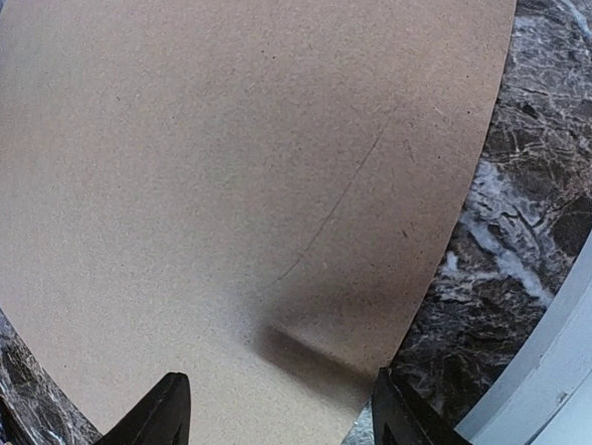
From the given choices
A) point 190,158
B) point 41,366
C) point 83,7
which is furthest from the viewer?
point 41,366

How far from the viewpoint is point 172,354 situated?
129mm

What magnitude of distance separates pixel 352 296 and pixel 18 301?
0.803ft

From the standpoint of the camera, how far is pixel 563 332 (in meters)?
0.074

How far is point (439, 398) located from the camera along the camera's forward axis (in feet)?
0.298

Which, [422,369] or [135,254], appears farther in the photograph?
[135,254]

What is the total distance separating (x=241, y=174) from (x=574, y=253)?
104 millimetres

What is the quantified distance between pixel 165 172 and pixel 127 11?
8.7cm

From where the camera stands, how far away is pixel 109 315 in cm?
14.4

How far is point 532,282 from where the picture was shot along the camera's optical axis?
0.260 feet

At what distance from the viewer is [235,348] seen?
0.116m

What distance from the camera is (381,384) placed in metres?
0.093

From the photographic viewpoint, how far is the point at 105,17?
135 millimetres

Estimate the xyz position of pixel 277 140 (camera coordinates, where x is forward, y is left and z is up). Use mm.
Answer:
(104, 6, 25)

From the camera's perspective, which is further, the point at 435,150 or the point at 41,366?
the point at 41,366

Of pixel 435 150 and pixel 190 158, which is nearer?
pixel 435 150

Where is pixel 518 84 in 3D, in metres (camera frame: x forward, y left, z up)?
(0.076, -0.062, 0.037)

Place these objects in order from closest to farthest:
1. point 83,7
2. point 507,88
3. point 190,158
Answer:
1. point 507,88
2. point 190,158
3. point 83,7

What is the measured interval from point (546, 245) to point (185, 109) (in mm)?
125

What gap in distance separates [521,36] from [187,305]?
14.3 cm

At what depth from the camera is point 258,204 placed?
108 mm

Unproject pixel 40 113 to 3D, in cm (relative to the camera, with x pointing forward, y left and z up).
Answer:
(16.2, 15.5, 6.6)

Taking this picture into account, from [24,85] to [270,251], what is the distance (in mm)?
218
